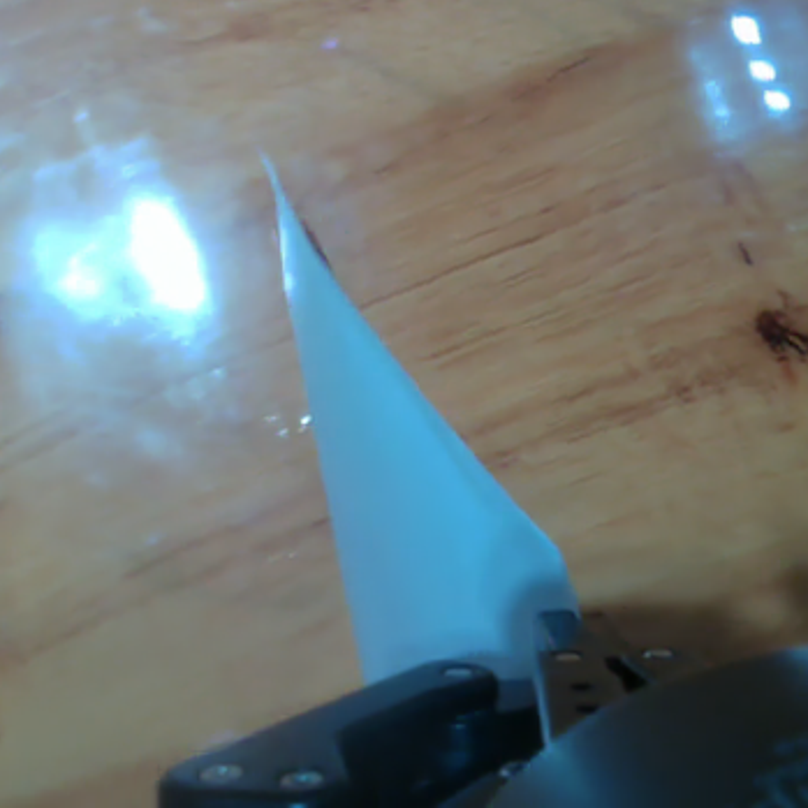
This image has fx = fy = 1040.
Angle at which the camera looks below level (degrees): 84
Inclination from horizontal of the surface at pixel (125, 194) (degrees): 0
